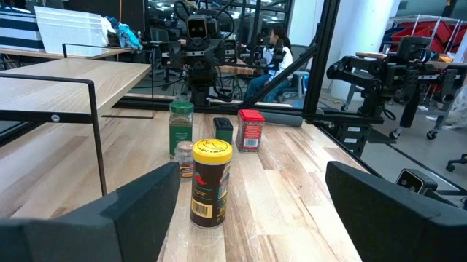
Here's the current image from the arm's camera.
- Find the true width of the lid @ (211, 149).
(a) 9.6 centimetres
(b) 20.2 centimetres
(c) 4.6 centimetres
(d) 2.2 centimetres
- c
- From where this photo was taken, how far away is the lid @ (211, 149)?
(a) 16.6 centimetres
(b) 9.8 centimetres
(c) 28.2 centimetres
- c
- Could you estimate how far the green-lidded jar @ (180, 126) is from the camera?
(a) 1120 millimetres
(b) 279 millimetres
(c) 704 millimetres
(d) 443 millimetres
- d
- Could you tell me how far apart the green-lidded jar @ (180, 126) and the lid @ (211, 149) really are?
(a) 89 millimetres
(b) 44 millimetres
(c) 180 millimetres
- c
